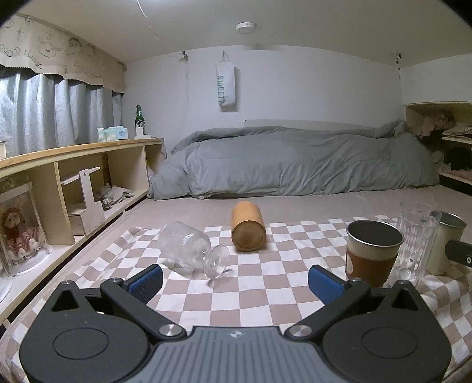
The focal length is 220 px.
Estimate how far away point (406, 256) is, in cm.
25.2
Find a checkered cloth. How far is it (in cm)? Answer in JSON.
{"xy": [262, 287], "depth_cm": 32.4}
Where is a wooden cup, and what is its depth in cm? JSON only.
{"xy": [248, 229], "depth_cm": 42.5}
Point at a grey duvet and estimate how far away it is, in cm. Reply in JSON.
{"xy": [262, 160], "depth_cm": 110.9}
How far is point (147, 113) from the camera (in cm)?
134.3
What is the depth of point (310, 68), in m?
1.243
